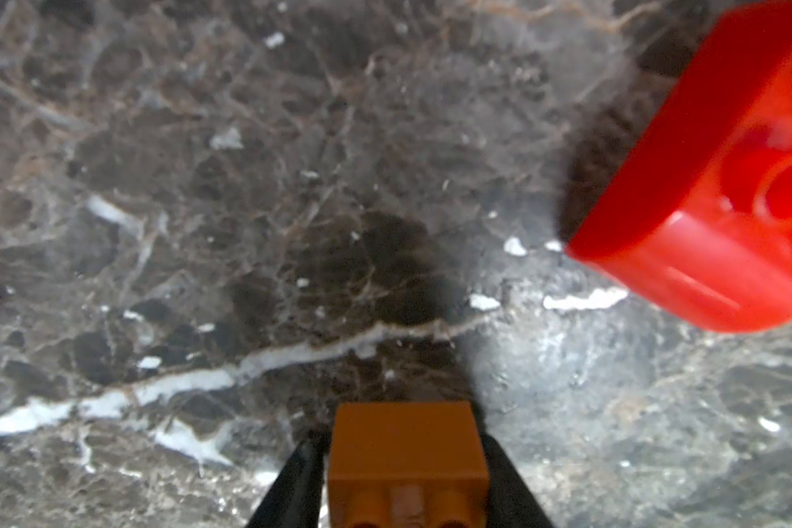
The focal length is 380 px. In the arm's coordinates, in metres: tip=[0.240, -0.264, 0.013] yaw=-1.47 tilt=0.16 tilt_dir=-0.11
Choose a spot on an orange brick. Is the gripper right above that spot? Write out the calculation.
Orange brick: pixel (407, 454)
Going straight down, the gripper lands at: (391, 452)
Offset right in the image: about 0.003 m
Offset up in the image: about 0.013 m
Image right, in the arm's axes = (cos(yaw), sin(yaw)) = (cos(-1.47), sin(-1.47)) = (0.101, -0.995)
Image up, in the arm's axes = (-sin(yaw), cos(yaw)) = (0.995, 0.101)
Move = offset right * image right + offset up * image up = 0.003 * (0.101, -0.995) + 0.013 * (0.995, 0.101) = (0.013, -0.002) m
Target = tip + move = (0.240, -0.264) + (0.013, -0.002) = (0.253, -0.266) m
Distance to move = sqrt(0.013^2 + (-0.002)^2) = 0.013 m
Lined up (within 0.02 m)? 0.013 < 0.02, so yes
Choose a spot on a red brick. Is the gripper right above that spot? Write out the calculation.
Red brick: pixel (762, 167)
Going straight down, the gripper lands at: (391, 452)
Offset right in the image: about 0.050 m
Offset up in the image: about 0.069 m
Image right, in the arm's axes = (cos(yaw), sin(yaw)) = (cos(-1.47), sin(-1.47)) = (0.101, -0.995)
Image up, in the arm's axes = (-sin(yaw), cos(yaw)) = (0.995, 0.101)
Move = offset right * image right + offset up * image up = 0.050 * (0.101, -0.995) + 0.069 * (0.995, 0.101) = (0.074, -0.043) m
Target = tip + move = (0.240, -0.264) + (0.074, -0.043) = (0.314, -0.307) m
Distance to move = sqrt(0.074^2 + (-0.043)^2) = 0.086 m
Lined up (within 0.02 m)? 0.086 >= 0.02, so no
